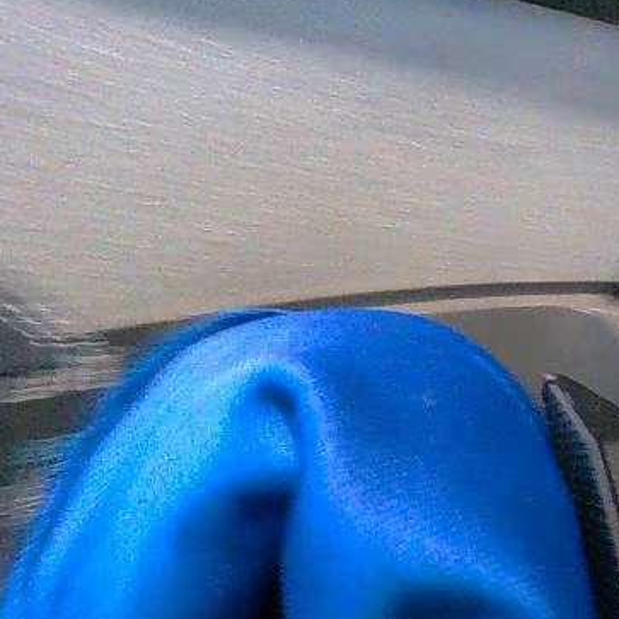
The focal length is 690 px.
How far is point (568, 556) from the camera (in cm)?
6.7
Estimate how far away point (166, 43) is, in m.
0.420
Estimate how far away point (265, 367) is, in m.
0.069
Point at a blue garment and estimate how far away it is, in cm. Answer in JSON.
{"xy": [377, 505], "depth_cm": 6.2}
